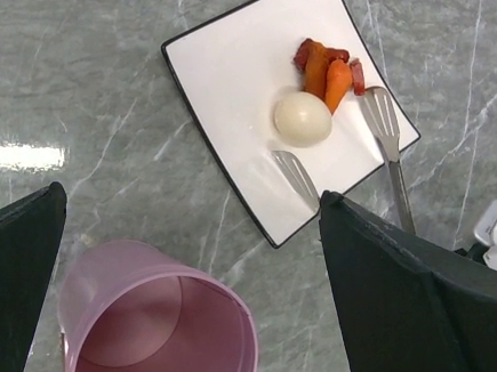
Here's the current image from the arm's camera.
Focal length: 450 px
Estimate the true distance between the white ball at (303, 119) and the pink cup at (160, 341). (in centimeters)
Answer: 23.6
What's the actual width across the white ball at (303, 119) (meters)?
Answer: 0.050
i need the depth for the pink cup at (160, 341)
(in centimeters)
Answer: 38.4
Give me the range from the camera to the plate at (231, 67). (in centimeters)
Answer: 42.8
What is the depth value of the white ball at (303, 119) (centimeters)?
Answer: 41.9
